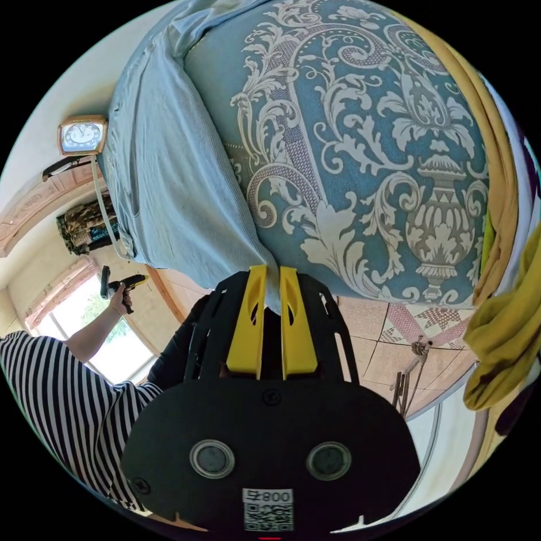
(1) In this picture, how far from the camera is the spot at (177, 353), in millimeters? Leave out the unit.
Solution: 409
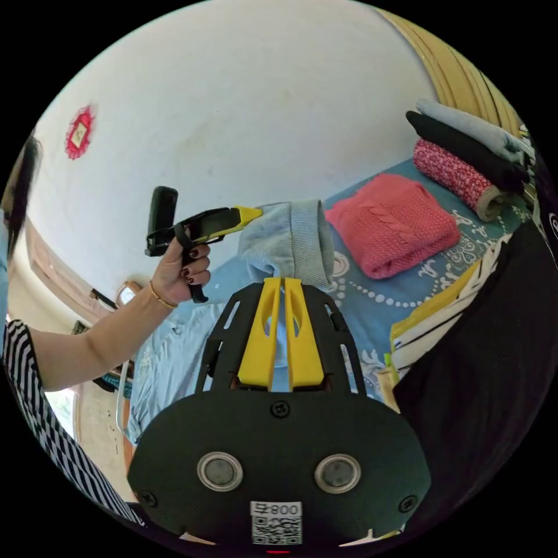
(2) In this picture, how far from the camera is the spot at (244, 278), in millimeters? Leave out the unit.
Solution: 735
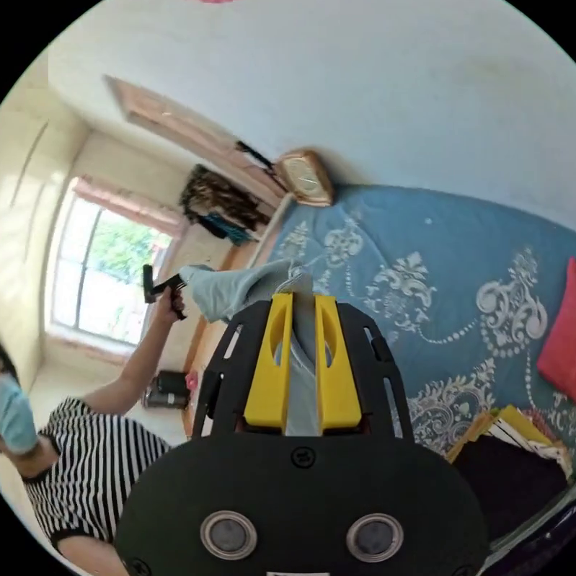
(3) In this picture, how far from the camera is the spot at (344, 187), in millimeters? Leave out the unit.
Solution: 1183
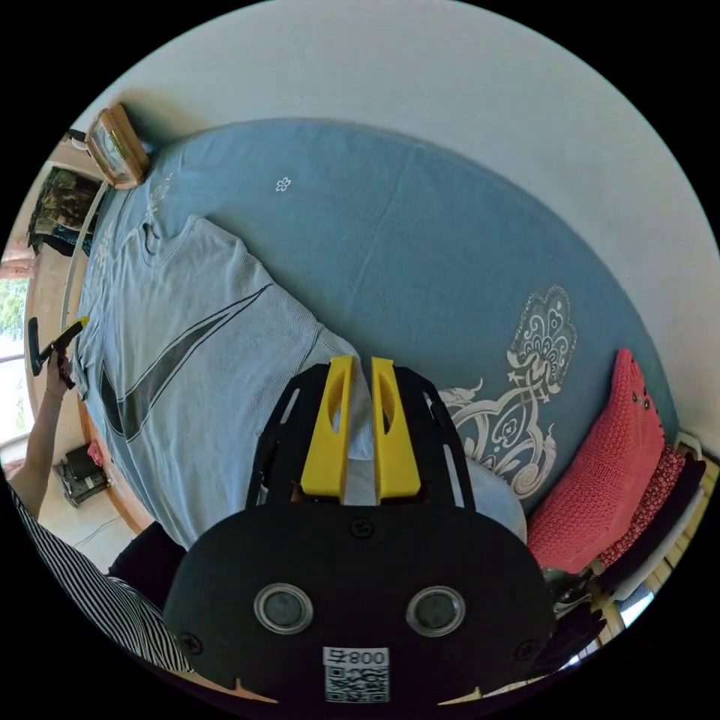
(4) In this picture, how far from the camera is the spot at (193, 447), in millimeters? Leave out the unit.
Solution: 290
